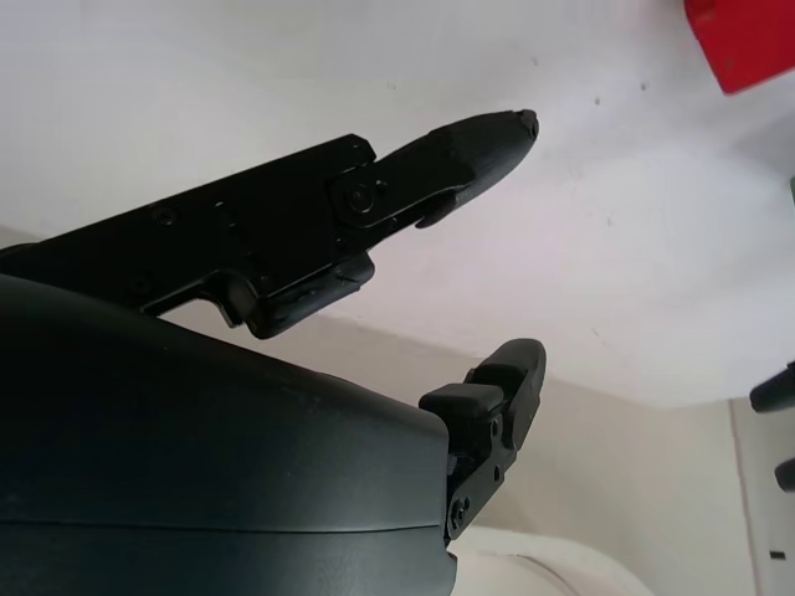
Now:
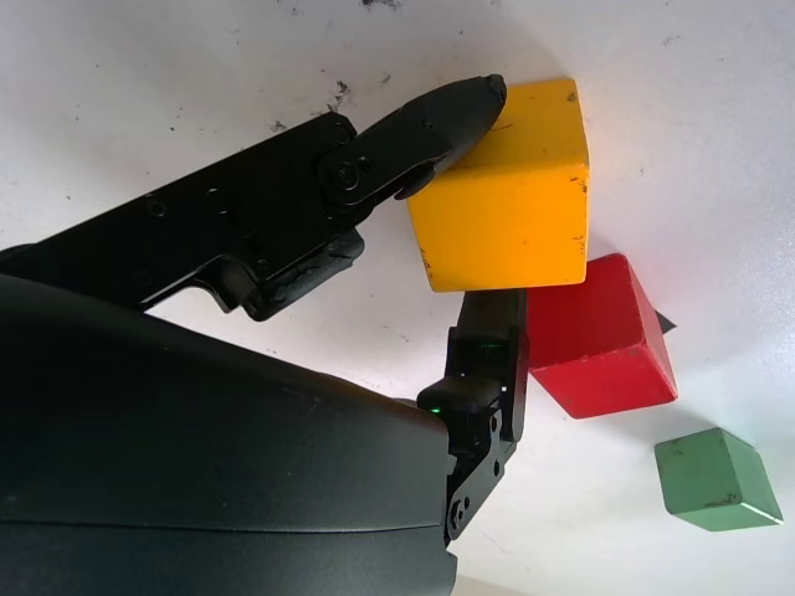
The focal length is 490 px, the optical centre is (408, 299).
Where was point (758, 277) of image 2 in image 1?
out of view
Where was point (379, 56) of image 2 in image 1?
out of view
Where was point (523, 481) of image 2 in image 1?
[638, 242]
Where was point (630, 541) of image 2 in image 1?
[739, 313]
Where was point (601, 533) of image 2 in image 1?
[710, 304]
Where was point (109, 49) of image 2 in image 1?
out of view
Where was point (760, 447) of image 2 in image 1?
out of view
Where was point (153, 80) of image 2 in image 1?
out of view
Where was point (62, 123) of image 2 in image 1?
out of view
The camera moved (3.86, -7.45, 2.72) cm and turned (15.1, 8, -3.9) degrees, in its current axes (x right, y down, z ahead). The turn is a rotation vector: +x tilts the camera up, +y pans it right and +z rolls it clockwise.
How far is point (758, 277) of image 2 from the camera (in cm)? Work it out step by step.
Match in image 1: out of view, so can't triangulate
Estimated depth: about 20.1 cm
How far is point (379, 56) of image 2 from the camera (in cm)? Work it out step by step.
Match in image 1: out of view, so can't triangulate
Estimated depth: about 15.1 cm
